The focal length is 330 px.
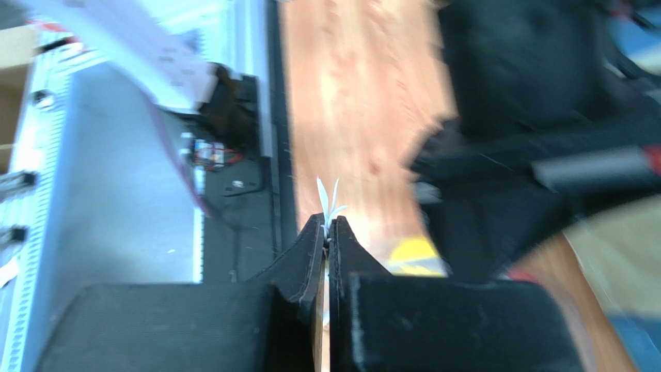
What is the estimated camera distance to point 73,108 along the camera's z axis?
2.252 feet

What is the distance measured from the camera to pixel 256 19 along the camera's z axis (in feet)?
1.96

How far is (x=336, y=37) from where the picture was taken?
0.53 meters

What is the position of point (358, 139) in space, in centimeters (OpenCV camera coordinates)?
(4.5, -6.5, 47.3)

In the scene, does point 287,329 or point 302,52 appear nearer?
point 287,329

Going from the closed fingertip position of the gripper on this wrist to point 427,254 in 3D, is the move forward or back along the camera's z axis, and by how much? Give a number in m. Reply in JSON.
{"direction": "forward", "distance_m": 0.232}

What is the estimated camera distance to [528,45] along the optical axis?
0.11 metres

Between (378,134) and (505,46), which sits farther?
(378,134)

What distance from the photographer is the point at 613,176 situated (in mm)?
110

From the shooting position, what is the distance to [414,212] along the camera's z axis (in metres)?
0.42

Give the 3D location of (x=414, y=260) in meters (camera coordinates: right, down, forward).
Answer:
(0.103, 0.088, 0.387)

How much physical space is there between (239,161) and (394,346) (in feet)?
1.67

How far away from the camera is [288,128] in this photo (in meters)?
0.52

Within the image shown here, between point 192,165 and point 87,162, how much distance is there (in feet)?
0.82

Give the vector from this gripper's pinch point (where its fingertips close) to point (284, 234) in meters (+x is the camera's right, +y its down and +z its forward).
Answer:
(-0.059, 0.054, 0.324)

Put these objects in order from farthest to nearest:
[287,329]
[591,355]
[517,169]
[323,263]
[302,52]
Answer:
[302,52] > [591,355] > [517,169] > [323,263] > [287,329]

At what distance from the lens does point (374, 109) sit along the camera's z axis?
47.8 centimetres

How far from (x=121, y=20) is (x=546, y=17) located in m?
0.31

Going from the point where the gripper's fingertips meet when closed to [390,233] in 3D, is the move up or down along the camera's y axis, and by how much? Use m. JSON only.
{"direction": "down", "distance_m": 0.044}

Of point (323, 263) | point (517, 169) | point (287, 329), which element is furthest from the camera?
point (517, 169)

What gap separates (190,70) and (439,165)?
0.32 metres

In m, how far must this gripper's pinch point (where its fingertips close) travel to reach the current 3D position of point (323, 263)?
0.05

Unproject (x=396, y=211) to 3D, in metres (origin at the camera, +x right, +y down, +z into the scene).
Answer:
(0.091, 0.034, 0.429)

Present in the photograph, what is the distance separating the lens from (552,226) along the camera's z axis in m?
0.14

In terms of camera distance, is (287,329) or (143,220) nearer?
(287,329)

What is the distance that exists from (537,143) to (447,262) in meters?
0.09

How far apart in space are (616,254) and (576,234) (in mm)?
39
